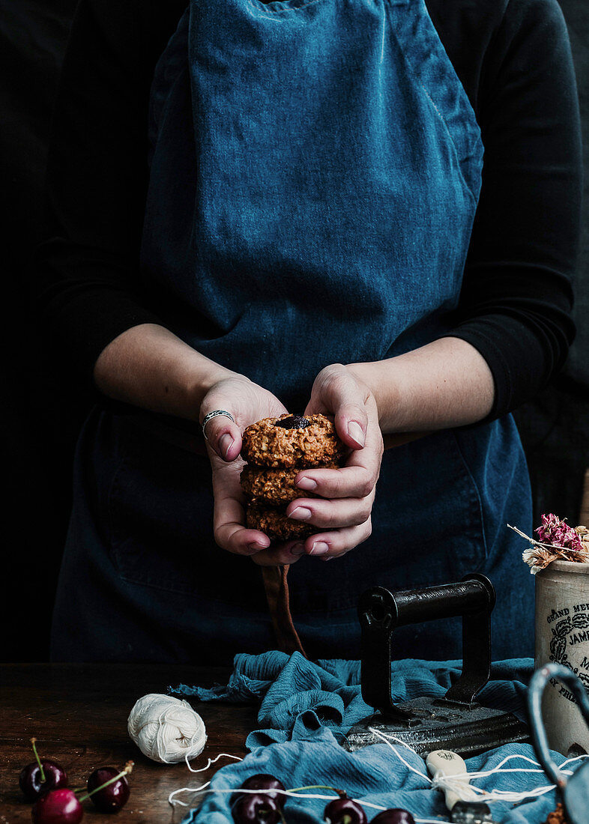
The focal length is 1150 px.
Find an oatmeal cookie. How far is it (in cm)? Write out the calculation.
Pixel: (292, 442)
Edges: (243, 443), (342, 442)
Size in pixels = √((342 − 243)² + (443 − 442)²) = 99 px
Real size ≈ 6.9 cm
Distance = focal length × real size / size in pixels = 1150 × 6.9 / 99 = 80.2 cm
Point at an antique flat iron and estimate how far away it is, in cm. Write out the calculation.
Pixel: (458, 700)
Edges: (416, 589), (446, 749)
Size in pixels = √((446 − 416)² + (749 − 589)²) = 163 px
Real size ≈ 10.7 cm
Distance = focal length × real size / size in pixels = 1150 × 10.7 / 163 = 75.5 cm
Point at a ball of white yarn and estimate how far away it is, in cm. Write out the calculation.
Pixel: (166, 728)
Edges: (131, 710), (204, 748)
Size in pixels = √((204 − 131)² + (748 − 710)²) = 82 px
Real size ≈ 5.1 cm
Distance = focal length × real size / size in pixels = 1150 × 5.1 / 82 = 71.5 cm
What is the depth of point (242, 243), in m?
0.94
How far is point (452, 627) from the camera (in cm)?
100.2
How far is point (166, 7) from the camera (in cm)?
104.2
